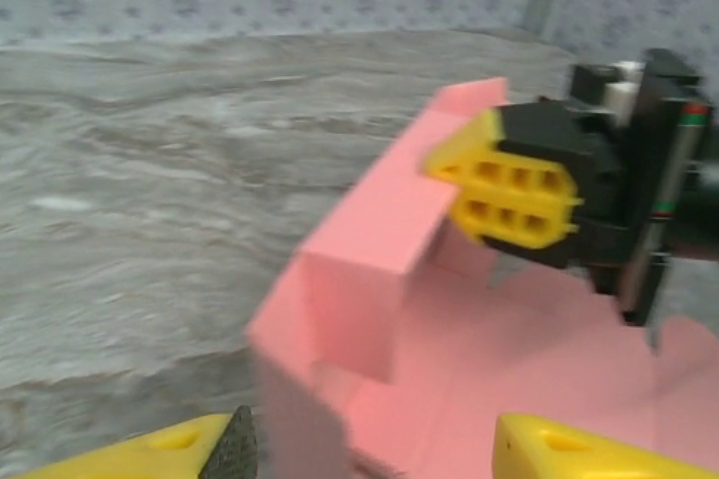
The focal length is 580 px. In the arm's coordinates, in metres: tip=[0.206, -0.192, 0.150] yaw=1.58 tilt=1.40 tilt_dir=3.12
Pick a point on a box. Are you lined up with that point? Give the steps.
Box: pixel (502, 346)
Spot straight below the gripper: below the image
Gap right in the image ≈ 0.100 m
Gap up in the image ≈ 0.164 m
Image right, in the arm's axes = (cos(yaw), sin(yaw)) = (cos(1.58), sin(1.58)) = (-0.009, 1.000)
Image up, in the arm's axes = (-sin(yaw), cos(yaw)) = (-1.000, -0.009)
Move = gap right × image right + gap up × image up = 0.100 × (-0.009, 1.000) + 0.164 × (-1.000, -0.009) = (-0.165, 0.099) m
New position = tip + move = (0.206, -0.192) + (-0.165, 0.099) = (0.041, -0.093) m
Distance to move = √((-0.165)² + 0.099²) = 0.192 m
Lined up (within 0.02 m)? 0.192 ≥ 0.02, so no
